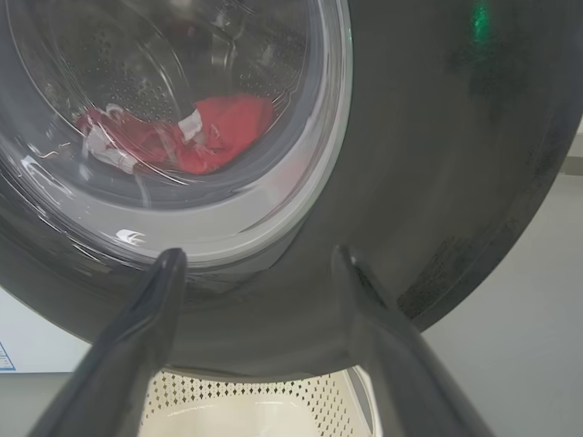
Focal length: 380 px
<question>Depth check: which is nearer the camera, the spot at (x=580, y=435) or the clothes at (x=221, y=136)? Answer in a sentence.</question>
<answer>Looking at the spot at (x=580, y=435) and the clothes at (x=221, y=136), what sits nearer the lens is the clothes at (x=221, y=136).</answer>
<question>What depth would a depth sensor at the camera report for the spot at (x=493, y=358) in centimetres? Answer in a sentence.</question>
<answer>The estimated depth of the spot at (x=493, y=358) from the camera is 67 centimetres.</answer>
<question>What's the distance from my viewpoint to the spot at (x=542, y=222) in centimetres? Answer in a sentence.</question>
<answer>Seen from the camera, the spot at (x=542, y=222) lies at a depth of 104 centimetres.</answer>
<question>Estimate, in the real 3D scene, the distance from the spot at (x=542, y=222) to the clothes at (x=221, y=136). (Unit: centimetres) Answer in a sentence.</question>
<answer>The vector from the spot at (x=542, y=222) to the clothes at (x=221, y=136) has a length of 97 centimetres.</answer>
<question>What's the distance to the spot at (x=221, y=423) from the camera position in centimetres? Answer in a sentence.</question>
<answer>From the viewpoint of this photo, the spot at (x=221, y=423) is 51 centimetres away.</answer>
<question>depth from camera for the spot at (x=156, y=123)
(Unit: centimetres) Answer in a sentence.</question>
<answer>The spot at (x=156, y=123) appears at a camera distance of 41 centimetres.</answer>
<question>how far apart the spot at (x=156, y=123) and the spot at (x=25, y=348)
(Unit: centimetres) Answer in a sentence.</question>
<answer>Between the spot at (x=156, y=123) and the spot at (x=25, y=348), the distance is 35 centimetres.</answer>
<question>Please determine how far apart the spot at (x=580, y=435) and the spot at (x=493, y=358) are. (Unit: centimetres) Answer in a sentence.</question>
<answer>The direct distance between the spot at (x=580, y=435) and the spot at (x=493, y=358) works out to 15 centimetres.</answer>
